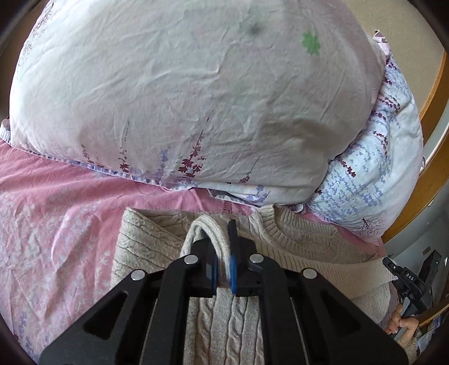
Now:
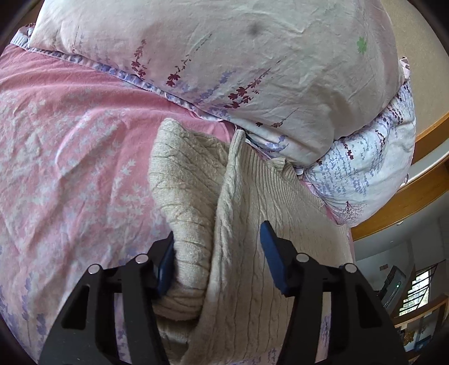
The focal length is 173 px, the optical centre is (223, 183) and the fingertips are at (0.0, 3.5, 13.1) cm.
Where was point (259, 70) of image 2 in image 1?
[192, 137]
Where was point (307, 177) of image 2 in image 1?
[312, 208]
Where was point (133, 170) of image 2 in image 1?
[109, 259]
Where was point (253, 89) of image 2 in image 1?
[198, 157]
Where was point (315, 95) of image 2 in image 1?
[273, 135]
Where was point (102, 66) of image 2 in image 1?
[73, 161]
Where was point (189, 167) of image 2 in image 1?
[146, 256]
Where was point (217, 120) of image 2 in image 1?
[187, 189]
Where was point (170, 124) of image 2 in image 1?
[128, 215]
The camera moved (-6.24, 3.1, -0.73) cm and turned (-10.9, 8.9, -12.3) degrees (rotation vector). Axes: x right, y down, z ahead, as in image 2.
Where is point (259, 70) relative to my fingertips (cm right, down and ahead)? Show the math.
Match in image 1: (192, 137)
Lens distortion: too large to triangulate
Depth ≈ 12.1 cm
Right of the camera ≈ 3.1 cm
Down from the camera ≈ -9.5 cm
Offset = (right, down, depth) - fingertips = (3.1, -9.5, 12.1) - (0.0, 3.5, 13.1) = (3.1, -13.0, -1.0) cm
If I closed now, would that point be between the fingertips? no
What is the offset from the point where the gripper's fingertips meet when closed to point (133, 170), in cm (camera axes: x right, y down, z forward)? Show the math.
Match in image 1: (109, 259)
Lens distortion: too large to triangulate
Depth ≈ 11.5 cm
Right of the camera ≈ -6.6 cm
Down from the camera ≈ -1.0 cm
Offset = (right, down, depth) - fingertips = (-6.6, -1.0, 11.5) - (0.0, 3.5, 13.1) = (-6.6, -4.5, -1.6) cm
If I closed now, would that point be between the fingertips? no
